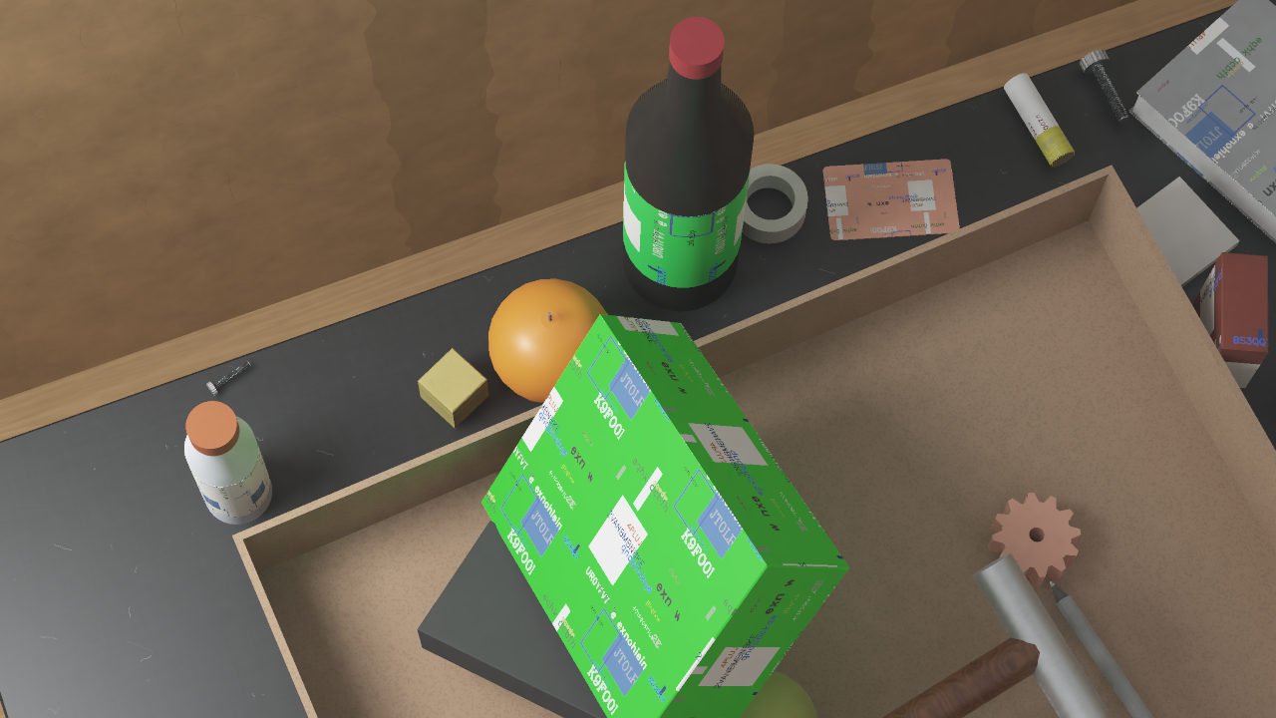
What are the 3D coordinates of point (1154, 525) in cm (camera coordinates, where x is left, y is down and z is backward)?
(-32.7, 10.5, -165.9)

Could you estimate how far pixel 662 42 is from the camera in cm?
218.8

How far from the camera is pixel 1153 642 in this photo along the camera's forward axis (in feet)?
5.35

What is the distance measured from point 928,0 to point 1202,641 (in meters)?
0.85

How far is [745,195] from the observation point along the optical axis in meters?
1.60

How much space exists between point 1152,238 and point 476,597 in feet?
1.58

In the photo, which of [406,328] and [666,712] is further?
[406,328]

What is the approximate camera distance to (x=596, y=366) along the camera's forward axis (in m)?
1.53

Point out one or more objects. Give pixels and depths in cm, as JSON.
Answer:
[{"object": "battery", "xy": [1039, 120], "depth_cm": 174.5}, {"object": "card", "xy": [890, 199], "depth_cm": 174.0}]

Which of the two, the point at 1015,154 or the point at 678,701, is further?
the point at 1015,154

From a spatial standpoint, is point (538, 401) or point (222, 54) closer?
point (538, 401)

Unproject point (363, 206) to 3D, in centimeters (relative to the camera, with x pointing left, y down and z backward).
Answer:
(23.6, -13.1, -225.4)

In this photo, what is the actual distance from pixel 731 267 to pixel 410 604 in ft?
0.98

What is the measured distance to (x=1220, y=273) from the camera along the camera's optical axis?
1.64m

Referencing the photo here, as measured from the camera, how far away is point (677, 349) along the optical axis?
5.087 ft

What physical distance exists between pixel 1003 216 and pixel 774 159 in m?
0.78

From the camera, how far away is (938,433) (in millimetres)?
1679

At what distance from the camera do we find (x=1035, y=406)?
1.69m
